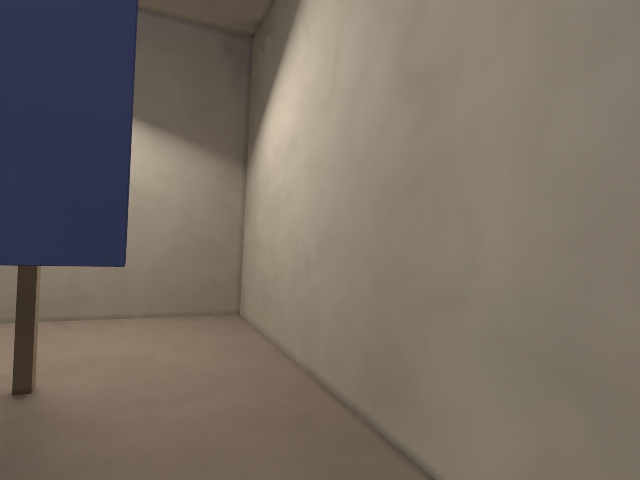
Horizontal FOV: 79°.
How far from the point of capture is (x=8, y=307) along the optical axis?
9.523 feet

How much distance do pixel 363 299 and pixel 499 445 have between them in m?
0.760

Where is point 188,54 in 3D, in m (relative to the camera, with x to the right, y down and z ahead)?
(-1.154, -1.628, 3.398)

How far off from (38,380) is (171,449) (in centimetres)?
99.9

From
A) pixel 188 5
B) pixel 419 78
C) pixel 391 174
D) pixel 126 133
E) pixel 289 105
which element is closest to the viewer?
pixel 126 133

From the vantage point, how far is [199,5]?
315.9 centimetres

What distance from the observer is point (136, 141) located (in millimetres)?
3241

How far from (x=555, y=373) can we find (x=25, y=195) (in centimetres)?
109.6

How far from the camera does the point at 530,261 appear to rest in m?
0.959

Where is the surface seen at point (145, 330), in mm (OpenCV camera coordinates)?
(-1301, 675, 2886)

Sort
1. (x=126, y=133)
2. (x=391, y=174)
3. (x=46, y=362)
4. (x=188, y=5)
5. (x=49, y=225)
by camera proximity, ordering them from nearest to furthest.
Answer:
(x=49, y=225), (x=126, y=133), (x=391, y=174), (x=46, y=362), (x=188, y=5)

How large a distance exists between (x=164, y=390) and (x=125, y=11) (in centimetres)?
164.9

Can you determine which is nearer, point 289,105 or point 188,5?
point 289,105

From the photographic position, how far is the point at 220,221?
354.5 centimetres

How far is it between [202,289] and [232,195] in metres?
0.899

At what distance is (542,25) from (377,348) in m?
1.176

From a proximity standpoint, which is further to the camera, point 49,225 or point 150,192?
point 150,192

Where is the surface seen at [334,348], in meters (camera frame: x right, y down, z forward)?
(0.071, 0.528, 1.884)

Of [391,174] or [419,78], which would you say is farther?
[391,174]

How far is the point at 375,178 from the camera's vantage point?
1617 mm

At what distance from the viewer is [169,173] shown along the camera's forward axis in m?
3.354

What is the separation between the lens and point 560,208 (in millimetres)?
896

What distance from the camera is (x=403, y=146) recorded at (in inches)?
57.13
